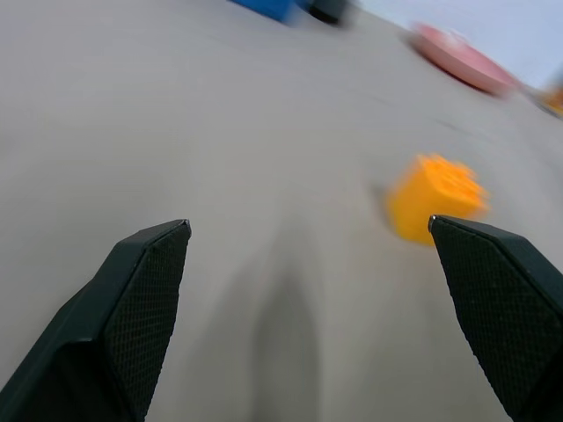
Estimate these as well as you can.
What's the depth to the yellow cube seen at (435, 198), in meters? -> From the lens, the yellow cube seen at (435, 198) is about 0.180 m away.
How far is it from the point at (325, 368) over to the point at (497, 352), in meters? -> Measured point to point, the point at (325, 368) and the point at (497, 352) are 0.072 m apart.
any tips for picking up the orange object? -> grip it gently by opposite sides
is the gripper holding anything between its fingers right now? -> no, it's empty
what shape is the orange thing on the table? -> roughly a cube
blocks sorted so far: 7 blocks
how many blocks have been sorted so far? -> 7 blocks
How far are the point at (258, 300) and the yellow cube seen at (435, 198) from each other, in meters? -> The 3D distance between the point at (258, 300) and the yellow cube seen at (435, 198) comes to 0.108 m.
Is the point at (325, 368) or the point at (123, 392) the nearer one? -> For the point at (325, 368) versus the point at (123, 392), closer to the camera is the point at (123, 392).
